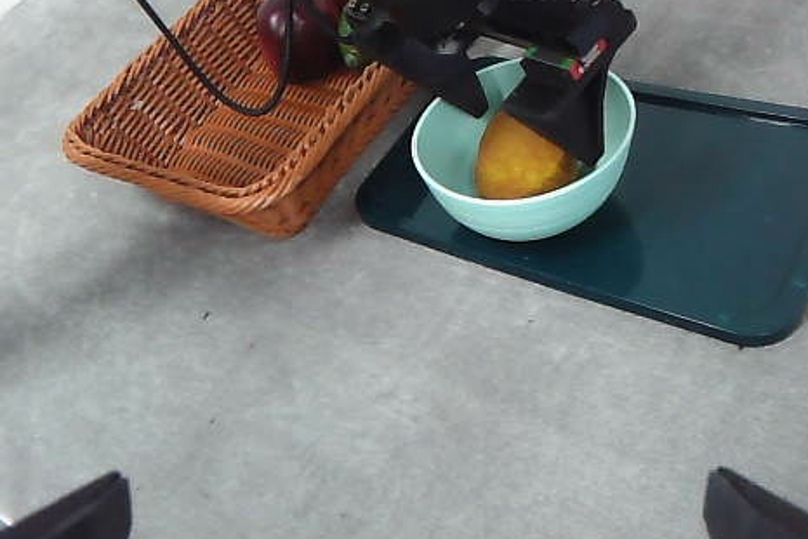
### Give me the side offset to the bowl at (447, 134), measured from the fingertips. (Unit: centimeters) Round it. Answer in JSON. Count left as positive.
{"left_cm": -2}

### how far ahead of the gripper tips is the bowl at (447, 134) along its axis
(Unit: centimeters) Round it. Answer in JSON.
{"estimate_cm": 35}

